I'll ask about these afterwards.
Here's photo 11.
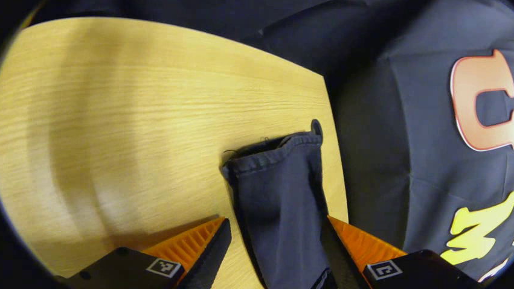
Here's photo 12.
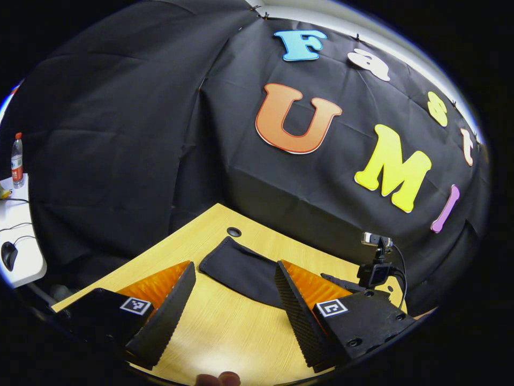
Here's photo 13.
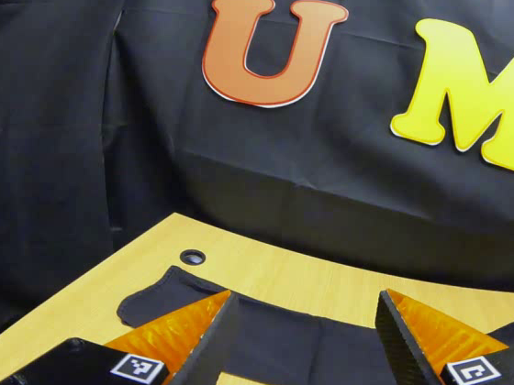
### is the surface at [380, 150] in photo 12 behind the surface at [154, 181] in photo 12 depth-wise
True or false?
false

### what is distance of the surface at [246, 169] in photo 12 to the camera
About 0.665 m.

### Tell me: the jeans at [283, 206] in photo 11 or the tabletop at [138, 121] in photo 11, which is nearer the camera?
The nearer one is the tabletop.

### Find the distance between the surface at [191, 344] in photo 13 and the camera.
That's 0.101 m.

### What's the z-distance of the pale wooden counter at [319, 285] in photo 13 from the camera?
Maybe 0.559 m.

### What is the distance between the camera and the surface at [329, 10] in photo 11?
I'd say 0.380 m.

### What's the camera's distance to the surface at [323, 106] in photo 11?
About 0.416 m.

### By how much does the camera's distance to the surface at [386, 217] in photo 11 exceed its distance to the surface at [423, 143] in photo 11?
That's about 0.083 m.

